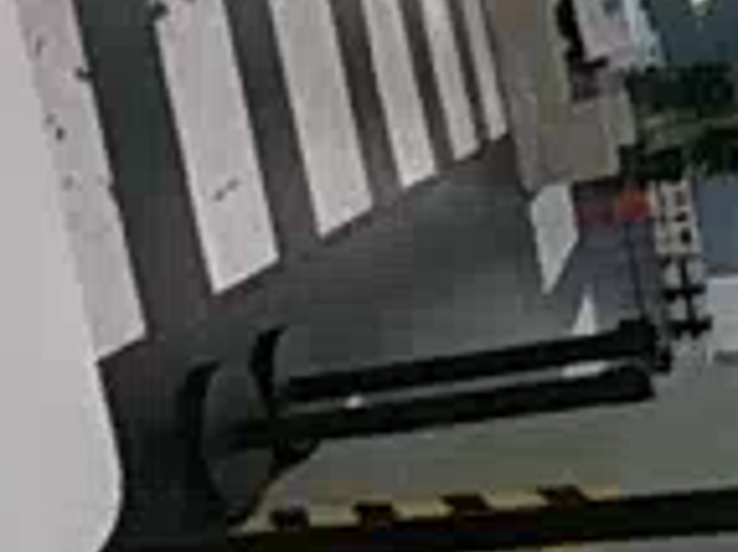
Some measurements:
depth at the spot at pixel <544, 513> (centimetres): 140
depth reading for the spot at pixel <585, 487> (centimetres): 233
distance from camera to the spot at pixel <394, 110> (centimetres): 410
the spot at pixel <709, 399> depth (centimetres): 271
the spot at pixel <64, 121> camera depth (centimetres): 198
